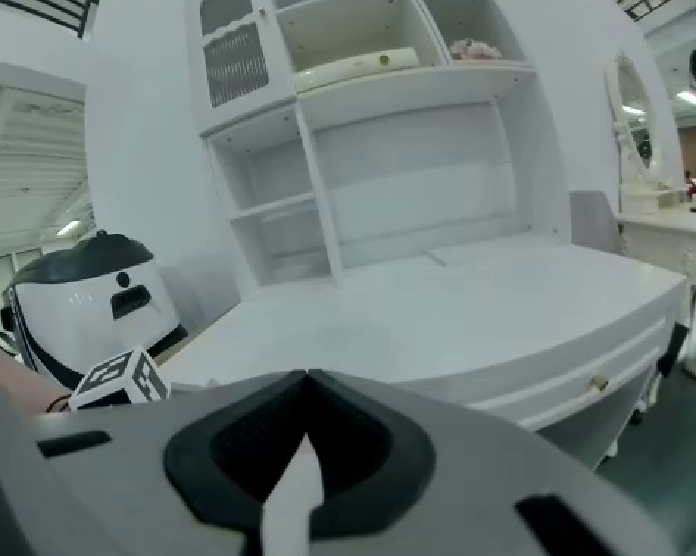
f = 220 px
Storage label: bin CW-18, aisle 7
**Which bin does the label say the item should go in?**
The item should go in bin CW-18.

**Depth to the worktop at (449, 305), please. A rough figure will do. Tell me briefly.**
Close to 0.37 metres.

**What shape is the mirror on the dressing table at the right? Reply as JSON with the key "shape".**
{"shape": "oval"}

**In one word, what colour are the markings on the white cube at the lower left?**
Black

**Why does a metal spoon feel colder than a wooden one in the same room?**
Metal conducts heat away from your hand faster than wood does.

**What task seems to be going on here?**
A gripper seems to be held up to a mostly empty white desk, perhaps about to pick up or place something.

